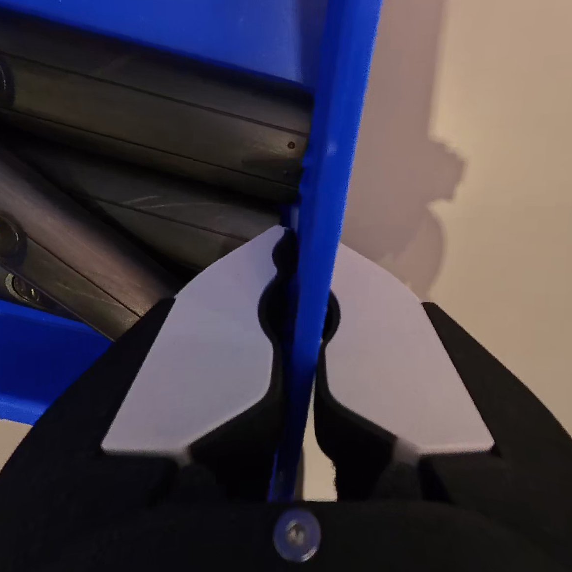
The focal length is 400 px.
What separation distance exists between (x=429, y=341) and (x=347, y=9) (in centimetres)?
6.5

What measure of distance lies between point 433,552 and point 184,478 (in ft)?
0.117

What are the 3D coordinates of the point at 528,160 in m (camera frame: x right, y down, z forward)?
(0.094, -0.049, 0.145)

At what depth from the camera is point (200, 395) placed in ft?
0.247

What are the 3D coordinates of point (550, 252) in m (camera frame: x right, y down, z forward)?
(0.112, -0.015, 0.162)

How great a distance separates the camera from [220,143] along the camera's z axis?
0.136m

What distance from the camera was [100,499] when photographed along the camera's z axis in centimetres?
6.1

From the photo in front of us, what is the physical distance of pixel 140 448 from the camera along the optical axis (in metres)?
0.068

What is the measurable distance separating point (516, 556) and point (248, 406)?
0.043 m

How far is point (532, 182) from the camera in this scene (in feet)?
0.489

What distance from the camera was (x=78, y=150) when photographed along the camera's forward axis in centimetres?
15.5

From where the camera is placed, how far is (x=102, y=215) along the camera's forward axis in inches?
6.26

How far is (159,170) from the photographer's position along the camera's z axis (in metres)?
0.153

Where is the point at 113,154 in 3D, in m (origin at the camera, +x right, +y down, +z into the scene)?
(-0.064, -0.050, 0.149)

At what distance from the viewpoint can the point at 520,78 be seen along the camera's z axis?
0.432 feet
